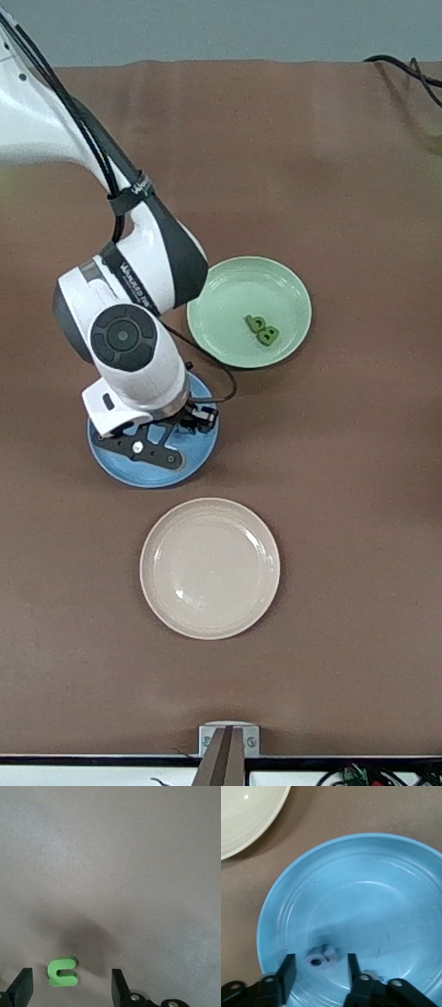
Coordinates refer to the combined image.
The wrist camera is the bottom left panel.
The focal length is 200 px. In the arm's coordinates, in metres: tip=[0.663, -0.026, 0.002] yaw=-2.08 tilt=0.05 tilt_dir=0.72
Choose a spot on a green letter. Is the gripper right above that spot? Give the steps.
Green letter: at (53, 972)
Where the gripper would land: (71, 984)
Error right in the picture ≈ -0.015 m
Error up in the picture ≈ 0.010 m
Picture right, in the arm's axes = (cos(yaw), sin(yaw)) = (cos(-2.08), sin(-2.08)) = (-0.487, -0.873)
Picture up, in the arm's axes = (-sin(yaw), cos(yaw)) = (0.873, -0.487)
Move = error right · picture right + error up · picture up = -0.015 · (-0.487, -0.873) + 0.010 · (0.873, -0.487) = (0.016, 0.008) m
Target = tip + move = (0.663, -0.026) + (0.016, 0.008) = (0.679, -0.018) m
Distance to move = √(0.016² + 0.008²) = 0.018 m
Lined up (within 0.02 m)? 0.018 < 0.02, so yes
